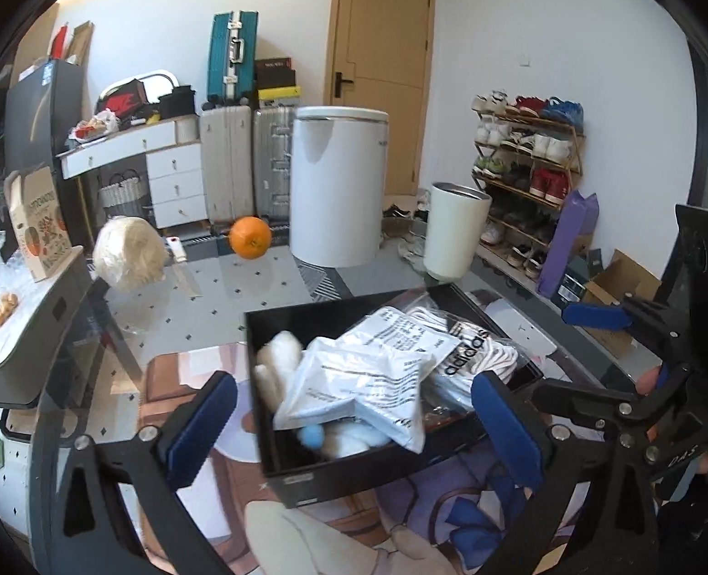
Locate the small blue ball with one point. Not visible? Then just say "absent".
Answer: (x=313, y=437)
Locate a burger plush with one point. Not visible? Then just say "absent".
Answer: absent
Identify whichever of the surface at (x=408, y=313) and the surface at (x=122, y=212) lies farther from the camera.
Answer: The surface at (x=122, y=212) is farther.
Work out whether the surface at (x=453, y=151) or the surface at (x=430, y=310) is the more distant one.
Answer: Probably the surface at (x=453, y=151).
